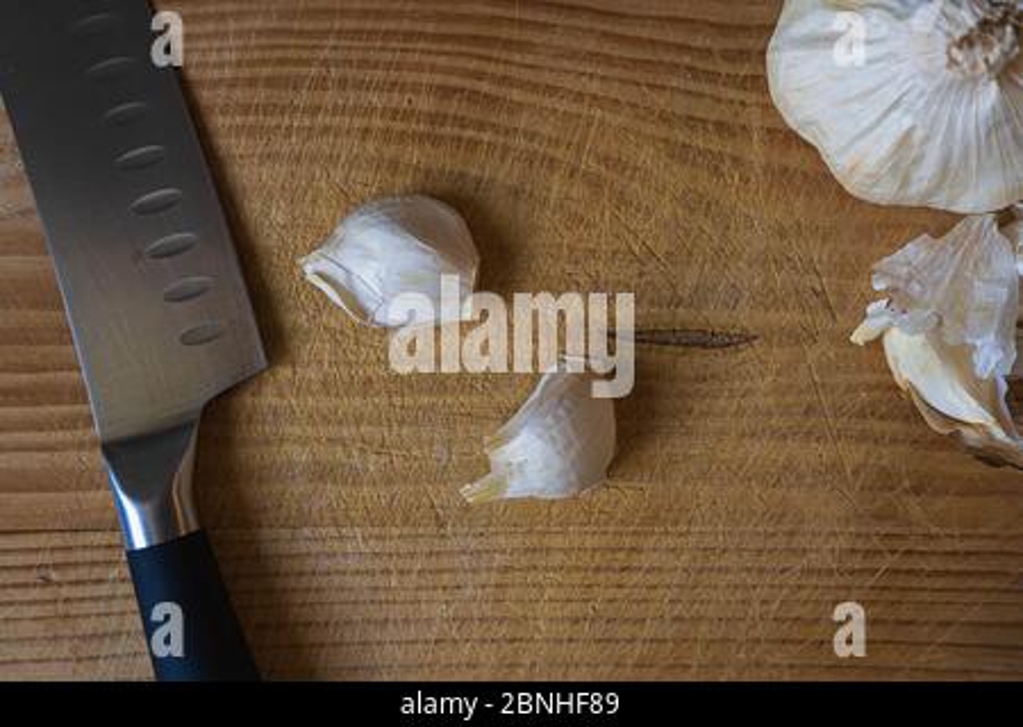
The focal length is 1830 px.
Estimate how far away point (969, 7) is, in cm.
36.5
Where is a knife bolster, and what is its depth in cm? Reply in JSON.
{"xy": [153, 485], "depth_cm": 40.0}
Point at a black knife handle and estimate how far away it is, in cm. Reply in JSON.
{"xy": [189, 614], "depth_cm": 39.5}
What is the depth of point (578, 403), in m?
0.401
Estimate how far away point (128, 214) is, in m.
0.404
